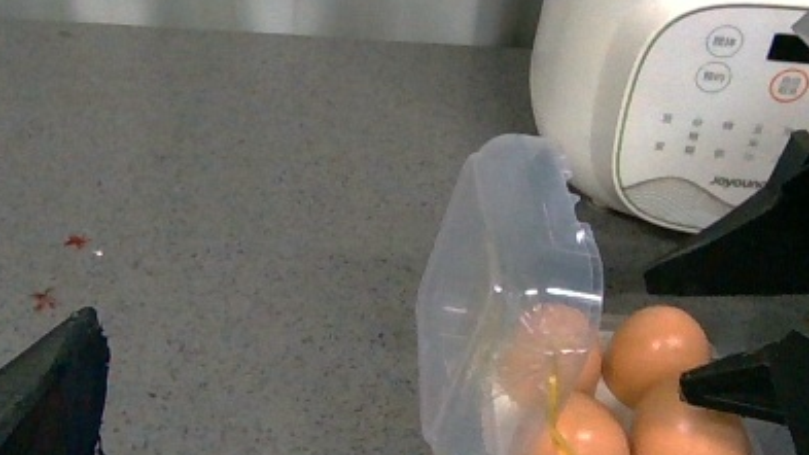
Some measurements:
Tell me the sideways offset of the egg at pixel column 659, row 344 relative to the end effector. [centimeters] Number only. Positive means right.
10.7
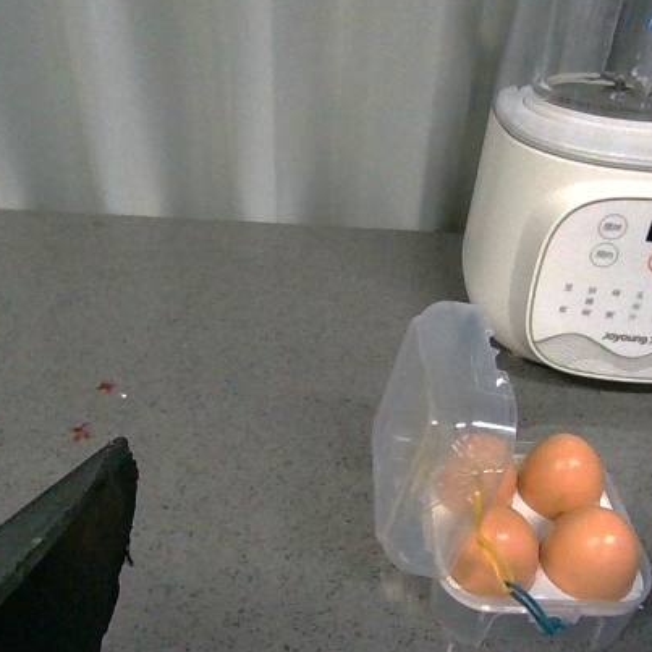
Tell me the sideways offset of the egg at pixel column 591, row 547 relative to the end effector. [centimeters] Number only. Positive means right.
10.2
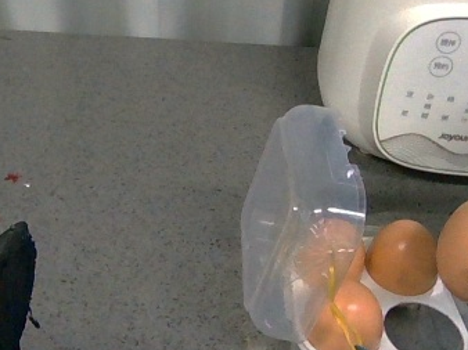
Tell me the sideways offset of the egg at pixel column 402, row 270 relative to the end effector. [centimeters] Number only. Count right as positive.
10.3
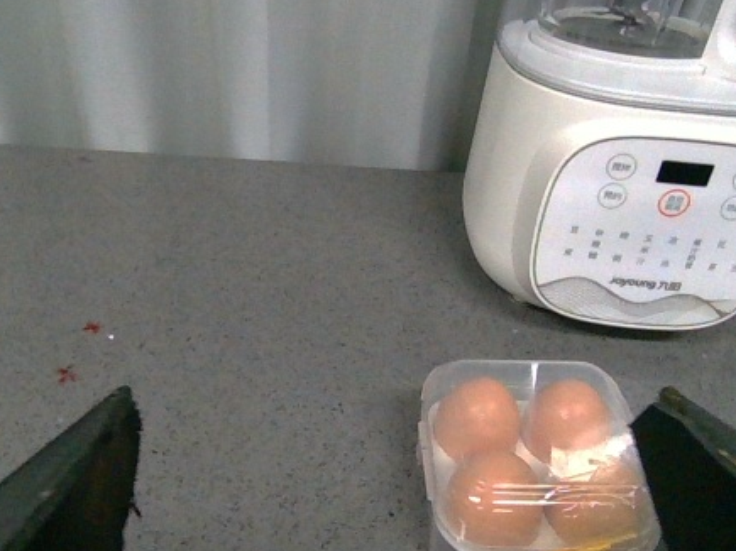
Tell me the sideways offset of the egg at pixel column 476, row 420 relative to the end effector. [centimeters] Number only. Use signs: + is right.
6.3
